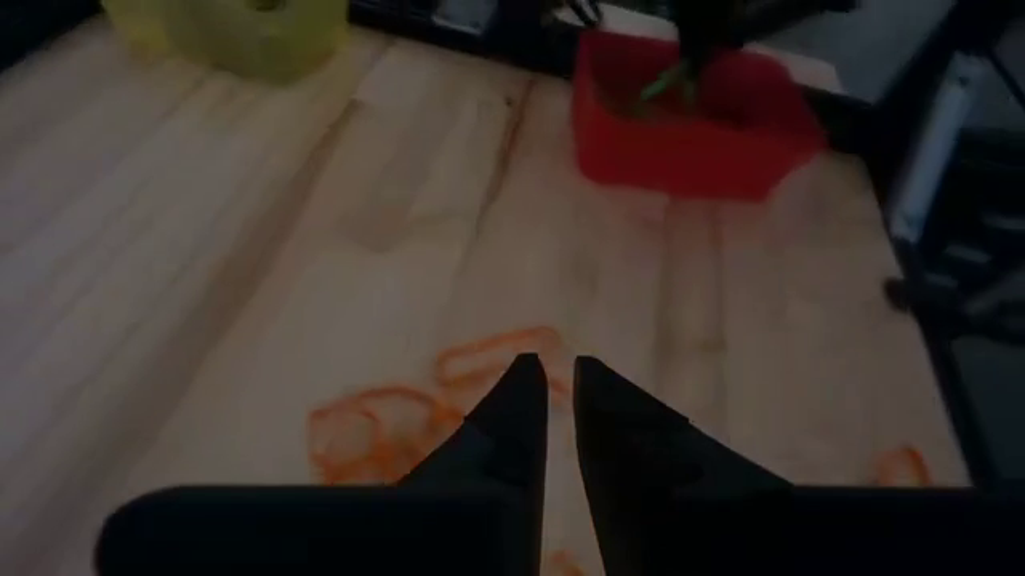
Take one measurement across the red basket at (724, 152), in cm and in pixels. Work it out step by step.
Physical size ≈ 19.0 cm
Opposite edges: (573, 103), (823, 140)
Size in pixels = √((823 - 573)² + (140 - 103)²) = 253 px
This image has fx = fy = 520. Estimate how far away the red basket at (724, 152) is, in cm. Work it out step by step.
Depth = focal length × physical size / size in pixels = 520 × 19.0 / 253 = 39.1 cm
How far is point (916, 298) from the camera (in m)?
0.384
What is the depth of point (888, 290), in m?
0.394
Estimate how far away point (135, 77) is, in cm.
41.4
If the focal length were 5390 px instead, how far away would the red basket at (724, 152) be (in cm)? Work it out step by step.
Depth = focal length × physical size / size in pixels = 5390 × 19.0 / 253 = 404.8 cm
